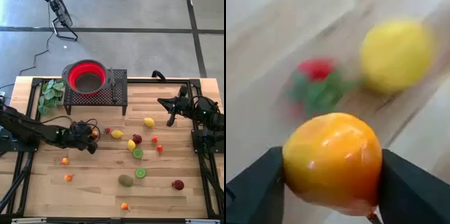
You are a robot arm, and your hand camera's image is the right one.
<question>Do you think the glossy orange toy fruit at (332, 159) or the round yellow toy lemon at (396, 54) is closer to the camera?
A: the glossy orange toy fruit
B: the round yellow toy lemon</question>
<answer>A</answer>
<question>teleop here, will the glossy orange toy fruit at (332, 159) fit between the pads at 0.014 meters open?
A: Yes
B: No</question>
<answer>B</answer>
